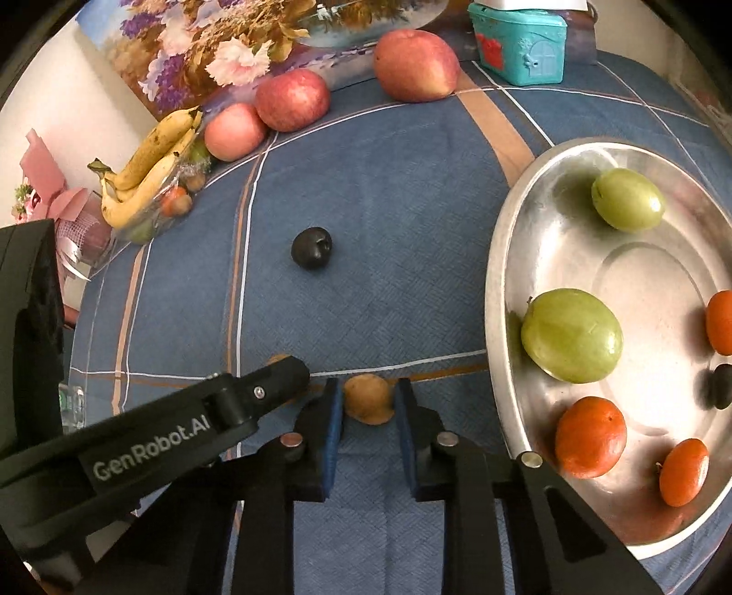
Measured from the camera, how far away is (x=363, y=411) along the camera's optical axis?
120 millimetres

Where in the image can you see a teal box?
(519, 43)

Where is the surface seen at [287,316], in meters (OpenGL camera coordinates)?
(-0.048, -0.002, -0.170)

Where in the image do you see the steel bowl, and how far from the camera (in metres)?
(503, 256), 0.104 metres

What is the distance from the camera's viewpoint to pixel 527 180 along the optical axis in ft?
0.356

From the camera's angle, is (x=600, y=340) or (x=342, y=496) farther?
(x=342, y=496)

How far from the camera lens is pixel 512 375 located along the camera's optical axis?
3.60 inches

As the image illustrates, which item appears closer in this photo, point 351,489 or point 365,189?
point 351,489

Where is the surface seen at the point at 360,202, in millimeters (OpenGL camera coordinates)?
(-3, 73, -172)

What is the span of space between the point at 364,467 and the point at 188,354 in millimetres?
165

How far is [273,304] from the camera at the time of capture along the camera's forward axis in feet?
0.579

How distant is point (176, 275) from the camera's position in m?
0.233

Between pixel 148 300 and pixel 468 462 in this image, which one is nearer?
pixel 468 462

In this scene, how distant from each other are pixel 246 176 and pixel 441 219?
0.651 feet

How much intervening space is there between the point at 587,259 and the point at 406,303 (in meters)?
0.107

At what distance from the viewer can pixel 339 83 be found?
0.789 feet

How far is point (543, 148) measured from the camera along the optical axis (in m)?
0.132

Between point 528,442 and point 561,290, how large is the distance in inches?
2.41

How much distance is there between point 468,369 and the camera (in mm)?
125
